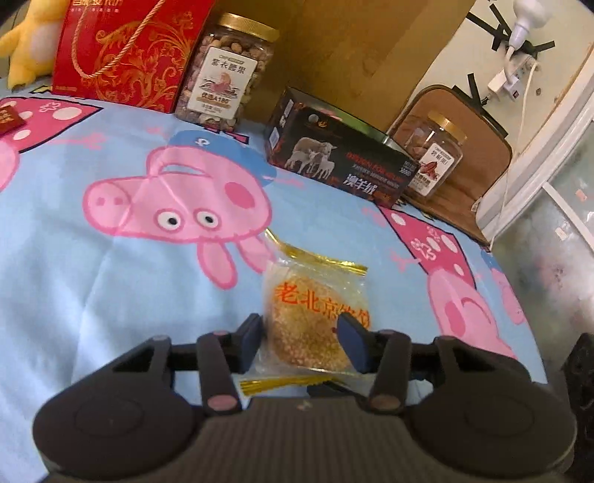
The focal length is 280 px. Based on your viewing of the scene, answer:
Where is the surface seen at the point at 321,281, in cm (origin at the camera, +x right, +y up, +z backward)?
(1.1, -1.7, -18.0)

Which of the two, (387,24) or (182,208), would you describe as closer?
(182,208)

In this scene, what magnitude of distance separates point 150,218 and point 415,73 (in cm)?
51.0

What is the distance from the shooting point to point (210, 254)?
0.185 m

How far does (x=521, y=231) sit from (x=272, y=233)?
0.694 meters

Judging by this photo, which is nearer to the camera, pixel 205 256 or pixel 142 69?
pixel 205 256

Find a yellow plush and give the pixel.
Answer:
(26, 41)

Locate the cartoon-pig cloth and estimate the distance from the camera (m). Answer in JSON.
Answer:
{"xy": [111, 260], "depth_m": 0.141}

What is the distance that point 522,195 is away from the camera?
22.02 inches

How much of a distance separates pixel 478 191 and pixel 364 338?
28.72 inches

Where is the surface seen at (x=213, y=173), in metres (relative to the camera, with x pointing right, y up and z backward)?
(-0.087, 0.078, -0.248)

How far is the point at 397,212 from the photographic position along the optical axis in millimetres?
404

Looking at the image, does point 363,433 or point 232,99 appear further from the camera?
point 232,99

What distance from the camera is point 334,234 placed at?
0.903 ft

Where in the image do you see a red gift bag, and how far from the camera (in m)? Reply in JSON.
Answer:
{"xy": [123, 52], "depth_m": 0.213}

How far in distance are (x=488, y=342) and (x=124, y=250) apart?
0.407 m

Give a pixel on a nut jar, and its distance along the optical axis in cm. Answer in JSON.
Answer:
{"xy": [227, 74], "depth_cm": 27.1}

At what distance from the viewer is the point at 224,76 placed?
0.890 feet

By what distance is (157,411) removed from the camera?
51 mm

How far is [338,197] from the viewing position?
336 mm

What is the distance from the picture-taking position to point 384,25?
0.336 metres
